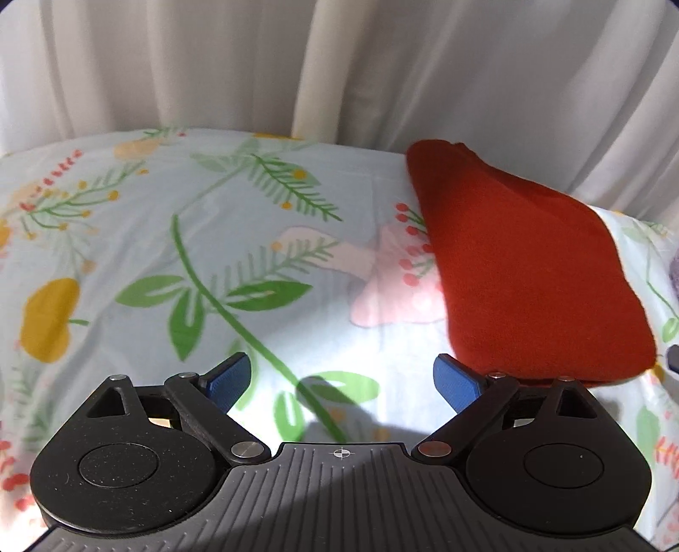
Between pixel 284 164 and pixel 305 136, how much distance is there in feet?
0.263

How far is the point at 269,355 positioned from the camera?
180 millimetres

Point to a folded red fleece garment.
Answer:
[531,272]

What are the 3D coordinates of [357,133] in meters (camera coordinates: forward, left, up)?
(0.368, -0.024, 0.182)

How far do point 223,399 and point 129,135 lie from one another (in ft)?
1.199

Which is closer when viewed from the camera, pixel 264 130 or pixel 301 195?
pixel 301 195

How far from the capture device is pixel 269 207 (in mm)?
252

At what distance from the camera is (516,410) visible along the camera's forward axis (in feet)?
0.256

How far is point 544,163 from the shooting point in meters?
0.383

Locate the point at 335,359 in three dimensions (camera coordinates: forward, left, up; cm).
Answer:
(18.3, 0.2, -4.9)

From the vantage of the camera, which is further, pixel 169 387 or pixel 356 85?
pixel 356 85

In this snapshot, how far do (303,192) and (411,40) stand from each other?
21.6cm

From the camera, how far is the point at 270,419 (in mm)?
157

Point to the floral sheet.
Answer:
(212, 238)

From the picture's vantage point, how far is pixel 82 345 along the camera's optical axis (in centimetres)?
15.8

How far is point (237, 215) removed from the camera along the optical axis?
24.3cm

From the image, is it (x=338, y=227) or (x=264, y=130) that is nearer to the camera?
(x=338, y=227)

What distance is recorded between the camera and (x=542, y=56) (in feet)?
0.816

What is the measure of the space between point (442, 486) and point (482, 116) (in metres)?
0.417
